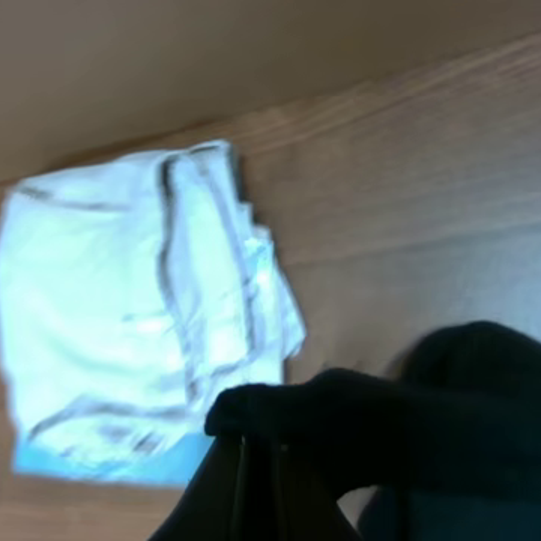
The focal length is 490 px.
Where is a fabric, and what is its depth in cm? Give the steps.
Position in the image: (145, 310)
Endpoints: (109, 163), (173, 445)
Size in pixels = √((173 − 109)² + (445 − 163)²) = 289 px
Actual size ≈ 25.2 cm
Distance from the camera = focal length × actual size / size in pixels = 490 × 25.2 / 289 = 42.7 cm
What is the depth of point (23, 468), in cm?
48.6
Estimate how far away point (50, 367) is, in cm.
43.5
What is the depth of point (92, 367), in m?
0.426
